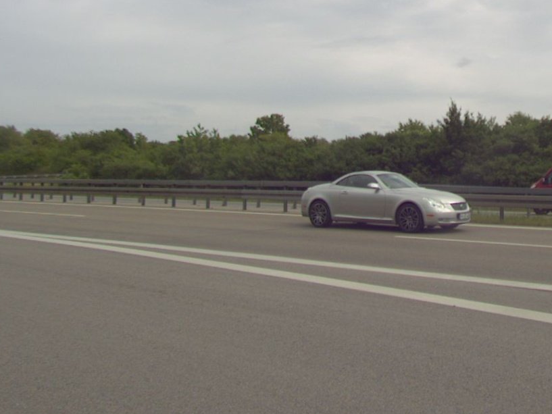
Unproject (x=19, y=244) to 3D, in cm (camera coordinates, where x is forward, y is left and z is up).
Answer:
(1458, 495, -67)

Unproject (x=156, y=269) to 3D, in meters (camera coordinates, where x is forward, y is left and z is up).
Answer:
(10.31, 1.67, -0.85)

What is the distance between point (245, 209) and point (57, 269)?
7807 mm

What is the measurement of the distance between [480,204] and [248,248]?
10744 millimetres

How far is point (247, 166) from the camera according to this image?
176 ft

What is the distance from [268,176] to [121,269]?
40.0m

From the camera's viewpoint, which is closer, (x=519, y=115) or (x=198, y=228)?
(x=198, y=228)

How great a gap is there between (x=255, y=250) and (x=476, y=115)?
30308 mm

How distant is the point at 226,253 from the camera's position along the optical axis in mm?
11861

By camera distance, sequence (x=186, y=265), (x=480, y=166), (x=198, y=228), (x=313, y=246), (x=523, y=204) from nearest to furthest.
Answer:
(x=186, y=265)
(x=313, y=246)
(x=523, y=204)
(x=198, y=228)
(x=480, y=166)

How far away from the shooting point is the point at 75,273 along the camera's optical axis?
10.2 metres

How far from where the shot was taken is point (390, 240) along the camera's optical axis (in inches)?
530

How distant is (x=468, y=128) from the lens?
39848mm

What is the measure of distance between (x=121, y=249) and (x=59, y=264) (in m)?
1.84

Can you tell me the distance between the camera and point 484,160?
38.7m

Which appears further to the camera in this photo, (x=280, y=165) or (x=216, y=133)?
(x=216, y=133)

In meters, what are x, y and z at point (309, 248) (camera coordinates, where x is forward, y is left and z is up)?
(12.28, -0.63, -0.72)

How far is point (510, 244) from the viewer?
1223 centimetres

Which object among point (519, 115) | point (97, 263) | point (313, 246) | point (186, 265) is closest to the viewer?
point (186, 265)

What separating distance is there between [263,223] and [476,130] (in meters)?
24.7

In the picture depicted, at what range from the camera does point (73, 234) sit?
1668 cm

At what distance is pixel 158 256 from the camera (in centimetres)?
1181

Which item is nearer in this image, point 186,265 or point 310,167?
point 186,265
